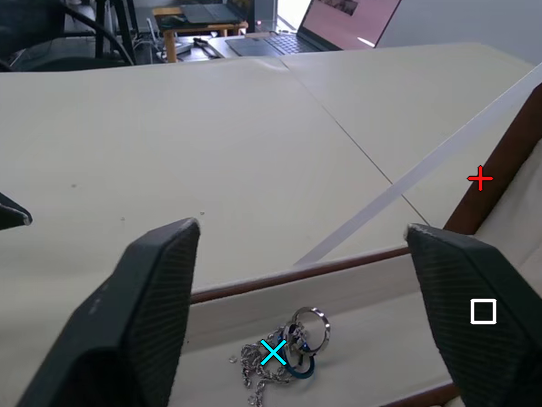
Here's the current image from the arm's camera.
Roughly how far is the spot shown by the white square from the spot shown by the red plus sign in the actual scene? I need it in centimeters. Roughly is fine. Somewhere around 12 cm.
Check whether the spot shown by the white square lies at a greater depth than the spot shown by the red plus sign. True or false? false
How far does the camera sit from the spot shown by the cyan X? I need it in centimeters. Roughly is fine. Its depth is about 16 cm.
